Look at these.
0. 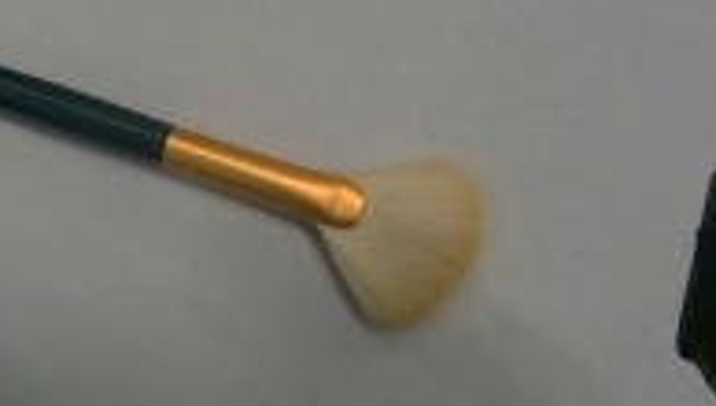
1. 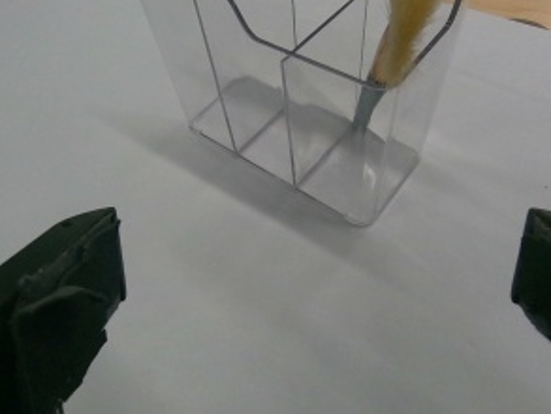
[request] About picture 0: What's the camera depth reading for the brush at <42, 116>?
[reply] Close to 13.5 cm.
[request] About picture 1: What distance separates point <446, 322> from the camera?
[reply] I'd estimate 16.9 cm.
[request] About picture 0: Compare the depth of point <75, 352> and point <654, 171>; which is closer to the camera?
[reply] Pretty sure it's point <75, 352>.
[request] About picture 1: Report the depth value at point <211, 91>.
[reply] Roughly 19.6 cm from the viewpoint.
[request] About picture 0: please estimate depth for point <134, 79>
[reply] 14.3 cm.
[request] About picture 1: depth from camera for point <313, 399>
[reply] Close to 15.9 cm.
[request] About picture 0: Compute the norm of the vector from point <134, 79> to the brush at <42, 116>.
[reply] Roughly 1.8 cm in a straight line.
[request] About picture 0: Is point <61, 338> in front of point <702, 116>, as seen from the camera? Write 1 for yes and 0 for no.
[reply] 1
